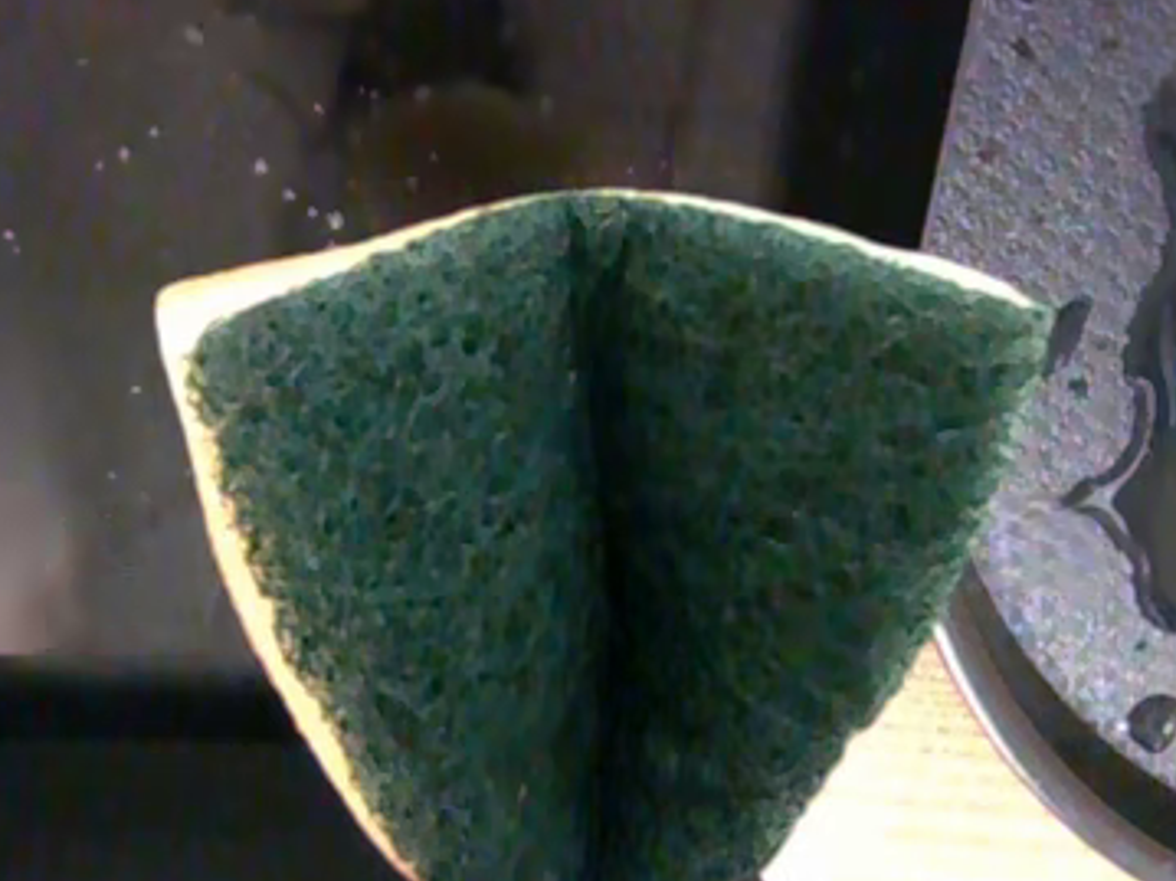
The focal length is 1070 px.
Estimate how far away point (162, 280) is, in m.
0.168
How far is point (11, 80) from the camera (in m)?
0.155
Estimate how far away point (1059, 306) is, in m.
0.191
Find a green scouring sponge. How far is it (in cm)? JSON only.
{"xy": [594, 424], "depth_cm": 8.1}
